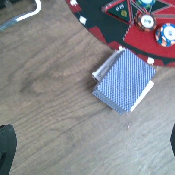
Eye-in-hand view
The sideways correction needed to align the end effector with the deck at pixel (125, 81) is 0.05 meters to the right.
Measured from the camera, the deck at pixel (125, 81) is 0.27 meters away.
